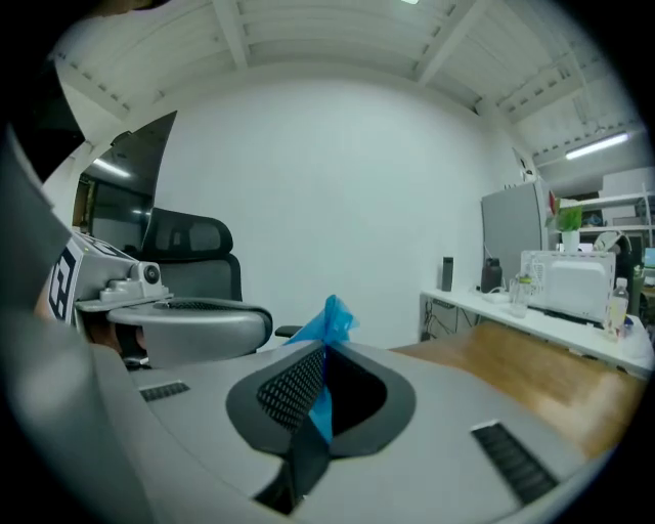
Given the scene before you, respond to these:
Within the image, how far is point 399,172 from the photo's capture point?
86.7 cm

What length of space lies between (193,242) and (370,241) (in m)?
0.85

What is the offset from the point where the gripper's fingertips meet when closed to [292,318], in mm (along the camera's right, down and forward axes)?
(-193, 293, 750)

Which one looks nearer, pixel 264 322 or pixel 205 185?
pixel 264 322

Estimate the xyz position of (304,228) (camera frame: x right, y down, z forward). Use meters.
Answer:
(-0.122, -0.174, 0.841)

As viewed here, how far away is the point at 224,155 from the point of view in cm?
76.9

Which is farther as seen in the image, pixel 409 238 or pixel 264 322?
pixel 409 238

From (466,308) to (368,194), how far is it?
799 millimetres

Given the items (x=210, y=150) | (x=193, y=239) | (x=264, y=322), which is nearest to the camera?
(x=264, y=322)

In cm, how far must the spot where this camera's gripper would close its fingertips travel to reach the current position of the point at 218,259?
64.5

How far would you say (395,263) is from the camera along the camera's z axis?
2.926ft

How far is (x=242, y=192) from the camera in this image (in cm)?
79.8

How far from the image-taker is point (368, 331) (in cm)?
89.7

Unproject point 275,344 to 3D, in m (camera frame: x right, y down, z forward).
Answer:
(-0.315, 0.529, 0.865)

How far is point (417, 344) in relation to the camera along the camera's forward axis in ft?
1.27

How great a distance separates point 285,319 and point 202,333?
869 mm

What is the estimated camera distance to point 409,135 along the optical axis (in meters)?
0.86

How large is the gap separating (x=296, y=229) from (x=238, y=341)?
800mm

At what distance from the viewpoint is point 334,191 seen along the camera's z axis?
844mm

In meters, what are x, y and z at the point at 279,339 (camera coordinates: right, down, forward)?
(-0.286, 0.490, 0.866)

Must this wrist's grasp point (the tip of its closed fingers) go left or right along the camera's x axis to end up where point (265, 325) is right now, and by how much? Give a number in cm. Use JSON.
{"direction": "left", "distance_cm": 3.2}

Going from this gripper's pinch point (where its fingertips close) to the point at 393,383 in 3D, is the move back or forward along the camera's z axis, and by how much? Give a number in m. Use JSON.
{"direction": "back", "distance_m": 0.049}

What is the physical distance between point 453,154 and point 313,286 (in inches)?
59.59

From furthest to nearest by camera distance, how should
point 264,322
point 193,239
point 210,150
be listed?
point 210,150, point 193,239, point 264,322

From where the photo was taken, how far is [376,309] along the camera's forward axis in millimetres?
895

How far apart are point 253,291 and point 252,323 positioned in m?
0.85

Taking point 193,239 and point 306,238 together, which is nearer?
point 193,239
